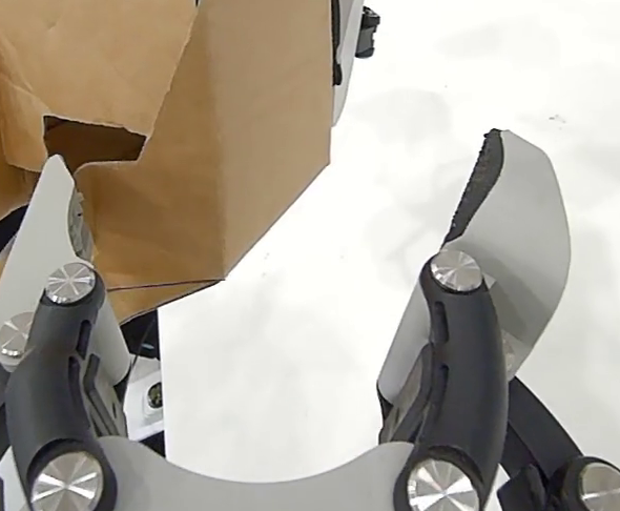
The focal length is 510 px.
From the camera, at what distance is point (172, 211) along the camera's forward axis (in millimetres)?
170

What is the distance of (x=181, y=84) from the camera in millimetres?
146

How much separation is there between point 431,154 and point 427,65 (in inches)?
4.47

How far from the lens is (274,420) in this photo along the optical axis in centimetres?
48.3

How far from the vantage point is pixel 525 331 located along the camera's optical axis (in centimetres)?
9.6

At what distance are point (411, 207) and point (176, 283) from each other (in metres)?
0.332

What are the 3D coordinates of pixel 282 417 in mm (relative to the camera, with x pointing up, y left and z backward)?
(-140, 32, -480)

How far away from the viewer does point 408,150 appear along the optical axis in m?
0.505

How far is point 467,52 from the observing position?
1.660 feet

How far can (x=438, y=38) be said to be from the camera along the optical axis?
1.751 ft

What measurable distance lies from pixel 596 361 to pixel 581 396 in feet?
0.082

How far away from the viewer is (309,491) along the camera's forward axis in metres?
0.068

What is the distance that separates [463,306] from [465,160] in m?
0.404

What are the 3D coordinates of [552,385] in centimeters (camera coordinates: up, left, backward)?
(-8.7, -15.8, -37.3)

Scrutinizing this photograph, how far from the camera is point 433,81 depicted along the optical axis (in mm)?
517

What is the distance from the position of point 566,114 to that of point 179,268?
0.378m

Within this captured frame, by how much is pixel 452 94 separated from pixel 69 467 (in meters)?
0.500

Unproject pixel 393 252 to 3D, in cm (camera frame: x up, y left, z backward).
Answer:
(0.1, -6.7, -47.6)
